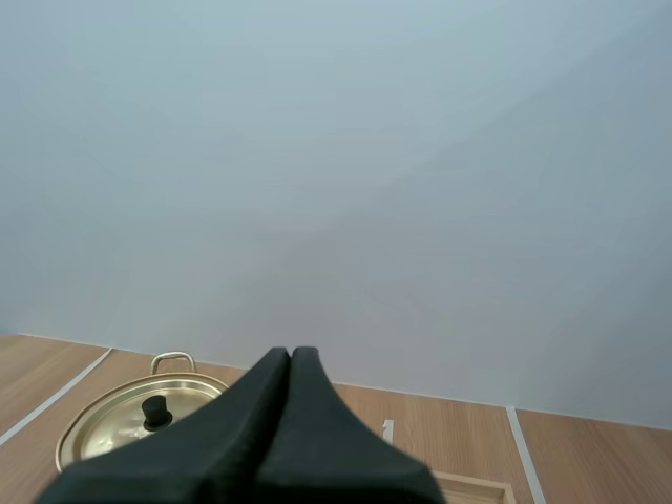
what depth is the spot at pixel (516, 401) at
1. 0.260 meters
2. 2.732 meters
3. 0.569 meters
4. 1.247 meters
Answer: 3
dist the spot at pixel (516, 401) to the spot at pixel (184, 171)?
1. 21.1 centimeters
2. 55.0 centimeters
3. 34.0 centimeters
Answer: 2
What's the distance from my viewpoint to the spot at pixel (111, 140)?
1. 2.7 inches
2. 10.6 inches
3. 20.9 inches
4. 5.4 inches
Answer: 3
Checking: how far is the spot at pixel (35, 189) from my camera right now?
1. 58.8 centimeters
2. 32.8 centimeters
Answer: 1
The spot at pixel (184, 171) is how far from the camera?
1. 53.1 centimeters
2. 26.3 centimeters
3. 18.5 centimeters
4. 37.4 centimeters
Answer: 1
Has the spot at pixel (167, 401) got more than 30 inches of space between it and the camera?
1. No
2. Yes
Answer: 1
